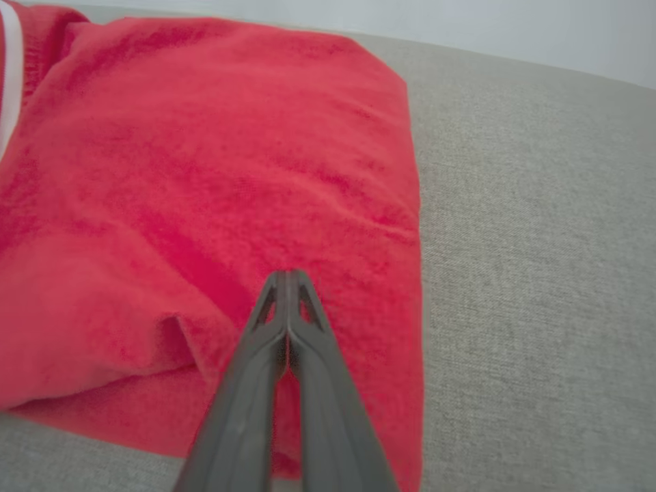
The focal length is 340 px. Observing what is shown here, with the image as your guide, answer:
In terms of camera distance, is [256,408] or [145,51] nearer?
[256,408]

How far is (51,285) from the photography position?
104mm

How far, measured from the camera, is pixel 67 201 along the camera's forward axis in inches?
4.90

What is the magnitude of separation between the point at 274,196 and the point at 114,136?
0.075m

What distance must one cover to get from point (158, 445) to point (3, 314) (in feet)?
0.225

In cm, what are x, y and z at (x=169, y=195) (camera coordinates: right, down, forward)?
(-6.4, -2.0, 13.0)

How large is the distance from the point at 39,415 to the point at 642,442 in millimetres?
220

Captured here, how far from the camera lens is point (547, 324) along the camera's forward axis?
5.71 inches

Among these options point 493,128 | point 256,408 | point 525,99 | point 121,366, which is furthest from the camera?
point 525,99

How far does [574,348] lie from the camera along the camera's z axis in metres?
0.140

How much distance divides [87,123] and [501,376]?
0.200 meters

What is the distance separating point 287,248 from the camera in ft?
0.410

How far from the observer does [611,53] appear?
51.1 centimetres

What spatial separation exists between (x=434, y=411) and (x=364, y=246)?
6.6 centimetres

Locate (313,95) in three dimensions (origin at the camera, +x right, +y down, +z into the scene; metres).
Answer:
(-0.007, -0.070, 0.160)

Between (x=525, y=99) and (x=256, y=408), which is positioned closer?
(x=256, y=408)

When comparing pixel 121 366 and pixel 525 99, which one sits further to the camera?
pixel 525 99

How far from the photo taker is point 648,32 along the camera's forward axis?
48.7 centimetres

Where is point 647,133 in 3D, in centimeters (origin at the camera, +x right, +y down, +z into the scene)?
(24.0, -8.4, 26.6)

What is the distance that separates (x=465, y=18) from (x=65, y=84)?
0.540 metres

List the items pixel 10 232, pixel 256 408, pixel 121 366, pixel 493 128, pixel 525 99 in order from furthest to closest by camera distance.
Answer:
pixel 525 99, pixel 493 128, pixel 10 232, pixel 121 366, pixel 256 408

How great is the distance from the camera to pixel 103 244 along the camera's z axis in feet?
0.384

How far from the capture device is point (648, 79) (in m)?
0.519
